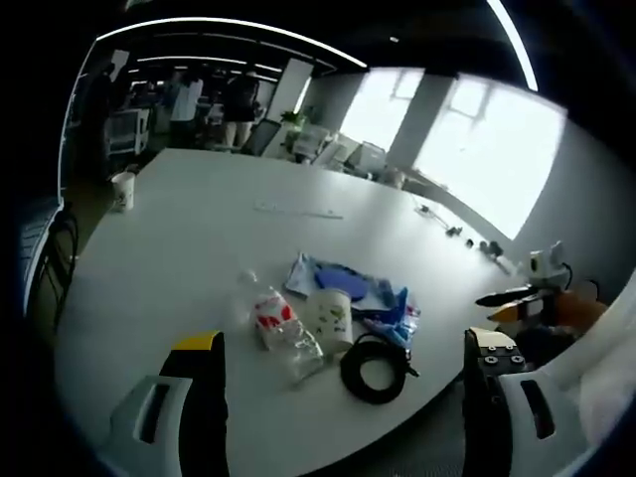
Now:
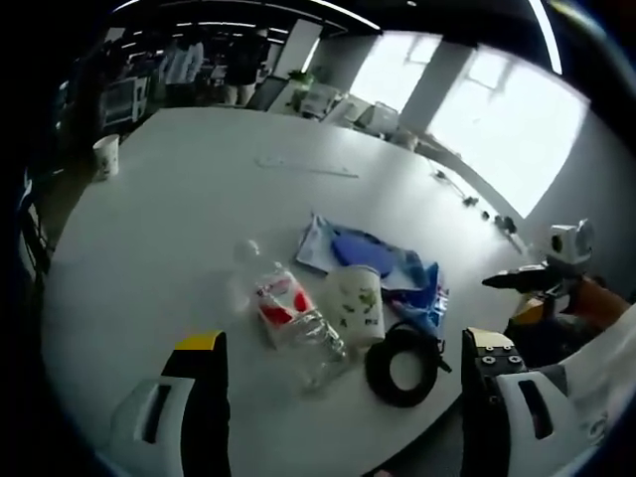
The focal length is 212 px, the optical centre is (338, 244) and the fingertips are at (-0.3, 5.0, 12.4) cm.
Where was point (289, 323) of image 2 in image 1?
[278, 327]
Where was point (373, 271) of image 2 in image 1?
[343, 293]
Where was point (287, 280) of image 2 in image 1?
[277, 298]
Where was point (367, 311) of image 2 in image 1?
[336, 322]
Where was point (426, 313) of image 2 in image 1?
[393, 328]
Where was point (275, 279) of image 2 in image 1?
[268, 297]
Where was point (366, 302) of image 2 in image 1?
[335, 315]
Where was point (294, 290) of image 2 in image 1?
[282, 305]
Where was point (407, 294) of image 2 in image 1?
[380, 314]
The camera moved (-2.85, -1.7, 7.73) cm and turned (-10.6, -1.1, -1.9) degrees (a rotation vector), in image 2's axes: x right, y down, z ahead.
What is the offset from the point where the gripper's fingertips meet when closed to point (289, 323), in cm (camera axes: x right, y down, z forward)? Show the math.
In image 1: (278, 327)
Lens distortion: too large to triangulate
Estimated depth ≈ 17.5 cm
Right of the camera ≈ -4.3 cm
Down from the camera ≈ 6.9 cm
From the fingertips = (right, down, depth) - fingertips = (-4.3, 6.9, 17.5) - (-0.3, 5.0, 12.4) = (-4.0, 1.9, 5.1) cm
Would the fingertips close on that exact spot? no
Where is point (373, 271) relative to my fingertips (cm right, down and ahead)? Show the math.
In image 1: (343, 293)
Lens distortion: small
Without the rotation = (343, 293) rotated by (10.6, 1.1, 1.9) degrees = (346, 253)
Disparity in x = 346 - 373 = -27 px
Pixels from centre = 346 - 338 = 8 px
Depth = (focal length × move right - pixels from centre × move ahead) / disparity = (212 × (-2.85) - 8 × 7.73) / (-27) = (-604.2 - 61.84) / (-27) = -666.04 / (-27) = 24.7 cm
Right of the camera = (x - centre x) × depth / focal length = (373 - 338) × 24.7 / 212 = 4.1 cm
Down from the camera = (y - centre y) × depth / focal length = (271 - 244) × 24.7 / 212 = 3.1 cm
From the fingertips = (right, down, depth) - fingertips = (4.1, 3.1, 24.7) - (-0.3, 5.0, 12.4) = (4.4, -1.9, 12.3) cm
Would the fingertips close on that exact spot? no
